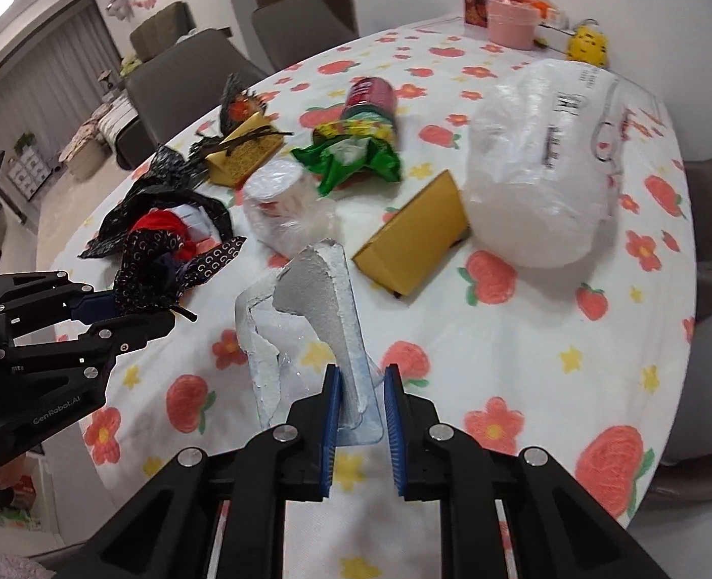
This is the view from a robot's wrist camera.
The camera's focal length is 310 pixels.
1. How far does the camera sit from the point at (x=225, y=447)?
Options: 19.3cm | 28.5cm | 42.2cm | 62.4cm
19.3cm
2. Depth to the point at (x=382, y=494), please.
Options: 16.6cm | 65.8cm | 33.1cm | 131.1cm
16.6cm
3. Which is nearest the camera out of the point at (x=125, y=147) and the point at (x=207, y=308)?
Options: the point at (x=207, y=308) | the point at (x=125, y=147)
the point at (x=207, y=308)
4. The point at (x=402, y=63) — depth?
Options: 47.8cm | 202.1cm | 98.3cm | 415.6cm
47.8cm
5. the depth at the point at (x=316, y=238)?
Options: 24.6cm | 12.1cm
24.6cm
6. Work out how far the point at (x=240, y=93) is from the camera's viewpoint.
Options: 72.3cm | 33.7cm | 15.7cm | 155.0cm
33.7cm
